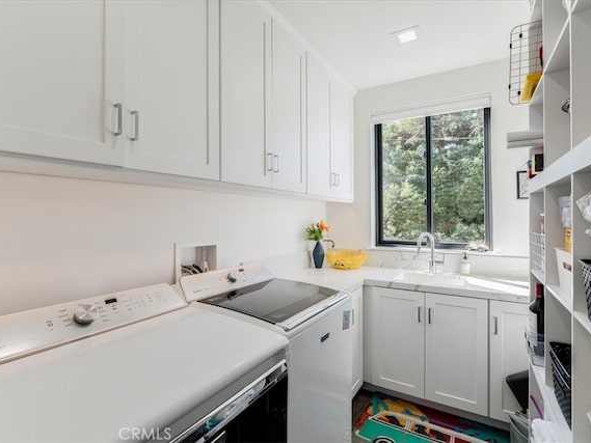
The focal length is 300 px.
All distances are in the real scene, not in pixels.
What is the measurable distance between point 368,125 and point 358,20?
3.64 ft

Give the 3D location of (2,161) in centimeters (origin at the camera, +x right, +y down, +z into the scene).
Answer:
(-77, -16, 83)

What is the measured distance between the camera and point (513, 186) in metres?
2.19

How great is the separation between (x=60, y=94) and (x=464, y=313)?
87.4 inches

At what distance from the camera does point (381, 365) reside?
2135 mm

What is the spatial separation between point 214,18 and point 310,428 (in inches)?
71.0

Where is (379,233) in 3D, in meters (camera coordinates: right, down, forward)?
(0.83, 0.12, 2.87)

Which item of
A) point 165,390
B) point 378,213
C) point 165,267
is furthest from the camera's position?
point 378,213

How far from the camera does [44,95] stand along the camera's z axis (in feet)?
2.78

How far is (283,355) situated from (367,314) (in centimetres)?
131

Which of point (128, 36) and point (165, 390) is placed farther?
point (128, 36)

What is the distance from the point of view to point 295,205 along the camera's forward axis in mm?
2507

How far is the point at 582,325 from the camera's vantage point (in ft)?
2.27

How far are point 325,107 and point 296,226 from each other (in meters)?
0.98

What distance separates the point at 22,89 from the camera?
81 centimetres

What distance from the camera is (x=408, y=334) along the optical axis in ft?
6.66

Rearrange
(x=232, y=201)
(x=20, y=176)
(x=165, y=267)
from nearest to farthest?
(x=20, y=176) < (x=165, y=267) < (x=232, y=201)

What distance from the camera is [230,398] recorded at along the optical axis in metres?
0.80

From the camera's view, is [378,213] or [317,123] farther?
[378,213]

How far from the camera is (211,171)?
134cm

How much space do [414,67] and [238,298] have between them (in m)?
2.26

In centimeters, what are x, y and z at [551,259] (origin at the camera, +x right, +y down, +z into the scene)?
(91, 14, 100)

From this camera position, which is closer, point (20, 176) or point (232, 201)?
point (20, 176)
